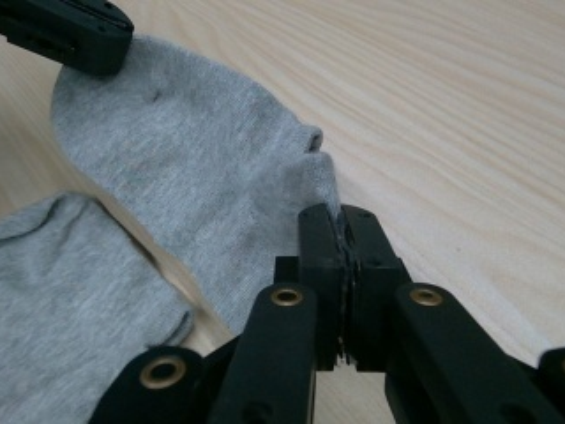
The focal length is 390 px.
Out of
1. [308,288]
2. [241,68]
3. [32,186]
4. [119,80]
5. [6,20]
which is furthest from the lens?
[241,68]

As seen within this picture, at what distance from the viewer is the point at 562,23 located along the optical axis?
0.761 feet

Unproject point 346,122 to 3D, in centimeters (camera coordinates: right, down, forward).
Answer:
(3.5, -4.9, 20.8)

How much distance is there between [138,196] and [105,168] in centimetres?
1.8

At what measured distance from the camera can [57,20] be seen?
0.145m

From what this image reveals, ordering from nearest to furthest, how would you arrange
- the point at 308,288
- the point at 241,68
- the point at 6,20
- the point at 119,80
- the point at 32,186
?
the point at 308,288 < the point at 6,20 < the point at 119,80 < the point at 32,186 < the point at 241,68

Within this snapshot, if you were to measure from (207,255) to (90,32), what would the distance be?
0.097 m

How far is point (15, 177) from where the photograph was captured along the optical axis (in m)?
0.211

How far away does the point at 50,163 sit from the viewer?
0.214m

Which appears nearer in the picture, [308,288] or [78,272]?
[308,288]

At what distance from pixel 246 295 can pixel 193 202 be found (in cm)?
4.8

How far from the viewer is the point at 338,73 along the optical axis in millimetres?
228

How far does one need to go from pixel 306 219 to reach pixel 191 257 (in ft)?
0.290

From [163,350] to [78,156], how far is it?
0.133m

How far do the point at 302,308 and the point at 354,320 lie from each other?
14 mm

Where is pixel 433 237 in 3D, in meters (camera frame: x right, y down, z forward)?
(0.068, 0.012, 0.170)

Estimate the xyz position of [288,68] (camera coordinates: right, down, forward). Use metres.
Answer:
(0.004, -0.088, 0.234)

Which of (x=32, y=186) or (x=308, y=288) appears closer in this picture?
(x=308, y=288)

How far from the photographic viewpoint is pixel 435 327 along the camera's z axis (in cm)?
6.1

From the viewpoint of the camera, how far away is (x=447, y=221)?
0.569 feet

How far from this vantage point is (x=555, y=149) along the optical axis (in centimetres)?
18.7

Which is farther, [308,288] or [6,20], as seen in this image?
[6,20]

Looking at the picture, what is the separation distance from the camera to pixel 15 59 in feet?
0.864
